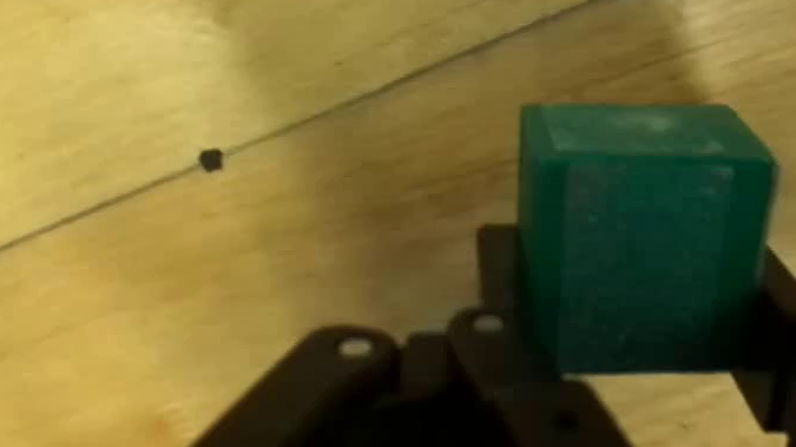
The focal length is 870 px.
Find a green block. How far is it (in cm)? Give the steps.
Pixel: (652, 254)
Edge pixels: (518, 239), (765, 239)
Span in pixels = 765 - 518 = 247 px
True span: about 4.0 cm
Depth = focal length * true span / span in pixels = 870 * 4.0 / 247 = 14.1 cm
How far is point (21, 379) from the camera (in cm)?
22.9
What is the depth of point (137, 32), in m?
0.193
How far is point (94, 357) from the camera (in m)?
0.225
